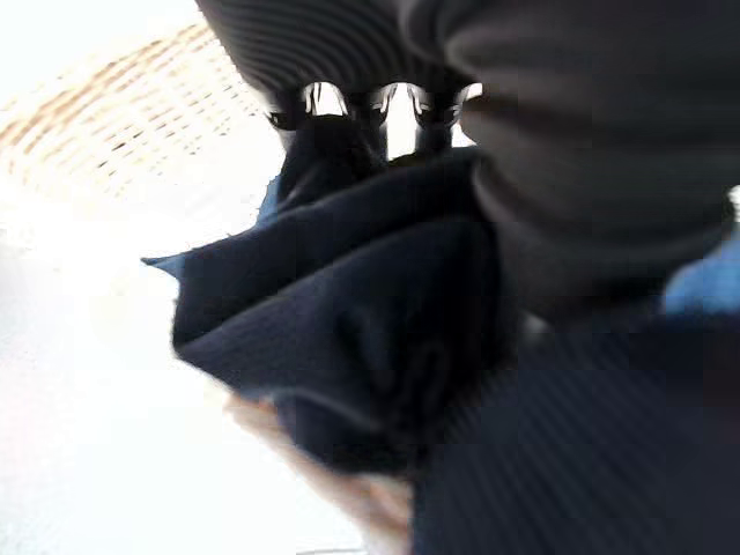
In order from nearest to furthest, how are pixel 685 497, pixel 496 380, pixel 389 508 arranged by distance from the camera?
1. pixel 685 497
2. pixel 496 380
3. pixel 389 508

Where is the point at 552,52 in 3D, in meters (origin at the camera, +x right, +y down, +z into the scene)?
(0.021, -0.029, 0.043)

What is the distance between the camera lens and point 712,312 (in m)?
0.057

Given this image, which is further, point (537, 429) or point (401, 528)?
point (401, 528)

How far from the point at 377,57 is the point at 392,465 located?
0.082 meters

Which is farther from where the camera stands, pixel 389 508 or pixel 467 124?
pixel 389 508

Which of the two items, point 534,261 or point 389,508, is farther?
point 389,508

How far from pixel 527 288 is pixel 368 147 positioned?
2.42 inches

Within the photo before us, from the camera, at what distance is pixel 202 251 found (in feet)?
0.257

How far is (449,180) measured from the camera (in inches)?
3.03

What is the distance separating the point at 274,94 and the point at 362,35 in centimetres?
3.0

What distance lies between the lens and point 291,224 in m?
0.078

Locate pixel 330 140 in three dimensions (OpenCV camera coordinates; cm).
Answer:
(-1.3, -4.3, 9.8)

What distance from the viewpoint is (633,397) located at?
0.049 meters

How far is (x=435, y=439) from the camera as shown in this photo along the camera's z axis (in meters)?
0.067

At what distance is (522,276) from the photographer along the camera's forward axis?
0.216 feet

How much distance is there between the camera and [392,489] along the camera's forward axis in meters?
0.095

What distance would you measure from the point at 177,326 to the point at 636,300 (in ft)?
0.286

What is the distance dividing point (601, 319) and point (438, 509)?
4.2cm

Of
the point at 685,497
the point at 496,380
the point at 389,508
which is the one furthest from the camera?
the point at 389,508

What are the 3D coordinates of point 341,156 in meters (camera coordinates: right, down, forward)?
(-0.010, -0.038, 0.097)

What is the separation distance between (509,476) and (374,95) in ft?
0.321

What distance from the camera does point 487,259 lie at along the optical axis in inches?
2.81
